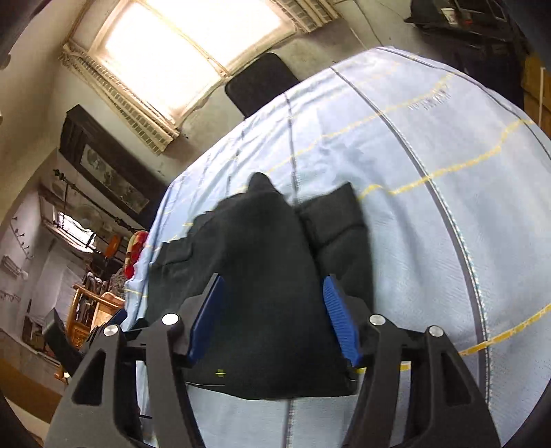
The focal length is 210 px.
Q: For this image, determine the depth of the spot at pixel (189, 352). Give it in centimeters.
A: 6.1 centimeters
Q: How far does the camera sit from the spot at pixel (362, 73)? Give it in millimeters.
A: 352 millimeters
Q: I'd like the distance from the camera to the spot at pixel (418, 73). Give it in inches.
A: 9.0 inches
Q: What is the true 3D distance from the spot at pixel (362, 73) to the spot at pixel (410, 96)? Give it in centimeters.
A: 19.4 centimeters
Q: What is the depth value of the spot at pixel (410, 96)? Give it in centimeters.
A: 22.4 centimeters
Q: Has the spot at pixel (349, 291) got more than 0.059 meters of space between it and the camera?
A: yes
